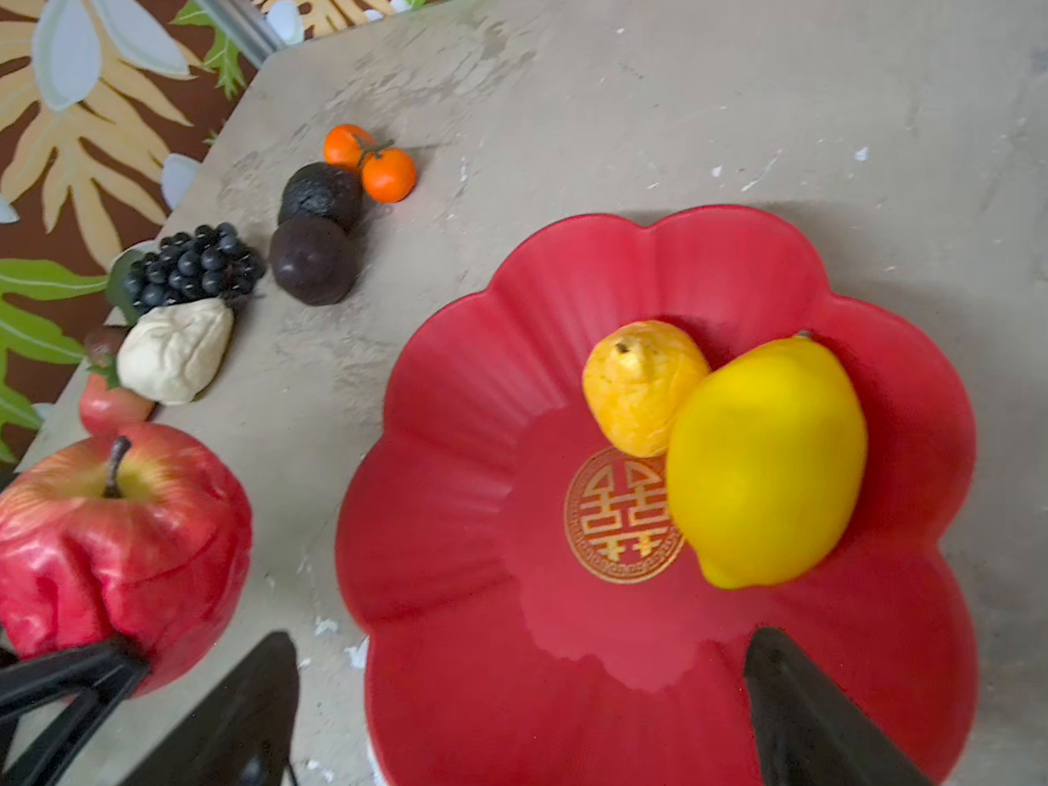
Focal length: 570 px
In which direction, left or right, would the red apple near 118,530 need to slide to be horizontally centred in this wrist-camera image?
Answer: right
is the red apple left or right of the tomato near 390,166 in this picture?
Answer: left
Judging by the photo, is the bowl near 554,675 more to the left or more to the right than the tomato near 390,166?
Answer: right
The avocado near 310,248 is the target. Which way does the bowl near 554,675 have to move in the image to reach it, right or left?
Answer: left
Is the width of the avocado under 4.6 inches? (Y/N)
Answer: Y
Which way, closer to the camera or farther from it, must the avocado be carried to arrive at the bowl near 554,675?
Answer: closer
